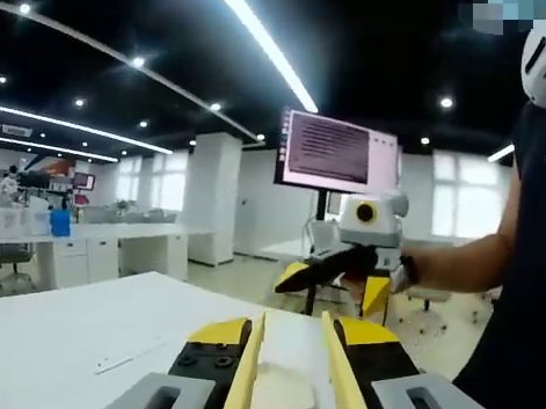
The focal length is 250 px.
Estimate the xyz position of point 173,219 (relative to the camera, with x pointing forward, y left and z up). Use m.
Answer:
(4.845, 2.098, -0.299)

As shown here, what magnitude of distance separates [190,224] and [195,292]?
3.685 metres

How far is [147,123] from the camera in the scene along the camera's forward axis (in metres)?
4.496

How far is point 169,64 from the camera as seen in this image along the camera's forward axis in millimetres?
2640

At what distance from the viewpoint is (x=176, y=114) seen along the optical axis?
164.28 inches

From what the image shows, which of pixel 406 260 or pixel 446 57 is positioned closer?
pixel 406 260

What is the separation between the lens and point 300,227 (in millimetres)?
4846

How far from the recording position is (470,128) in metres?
3.142

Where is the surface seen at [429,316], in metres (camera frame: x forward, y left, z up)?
(2.299, -1.886, -1.359)

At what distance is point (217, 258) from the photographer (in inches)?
173.76

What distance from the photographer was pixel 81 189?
3929 mm

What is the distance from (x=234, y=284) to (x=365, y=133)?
298.4 cm

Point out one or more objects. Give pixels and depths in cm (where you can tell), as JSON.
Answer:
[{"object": "monitor", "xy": [335, 150], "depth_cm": 104.0}, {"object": "table", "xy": [73, 341]}]

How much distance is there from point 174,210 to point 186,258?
2.286 metres

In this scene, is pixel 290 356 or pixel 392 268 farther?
pixel 290 356

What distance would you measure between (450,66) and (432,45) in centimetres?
45.3

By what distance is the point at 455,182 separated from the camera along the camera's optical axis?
3.851 meters

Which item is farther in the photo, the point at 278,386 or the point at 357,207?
the point at 278,386
